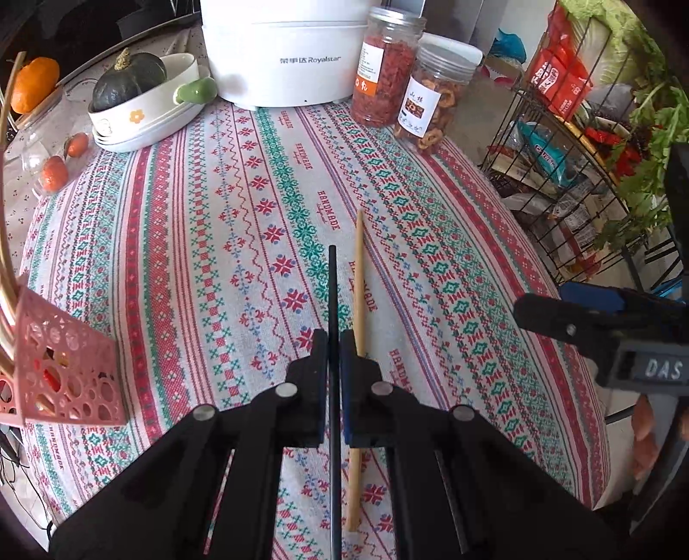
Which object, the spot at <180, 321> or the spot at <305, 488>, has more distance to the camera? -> the spot at <180, 321>
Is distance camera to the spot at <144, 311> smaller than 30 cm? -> yep
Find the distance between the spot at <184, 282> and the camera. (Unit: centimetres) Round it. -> 17 cm
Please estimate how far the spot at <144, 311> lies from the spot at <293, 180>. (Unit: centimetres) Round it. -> 16 cm
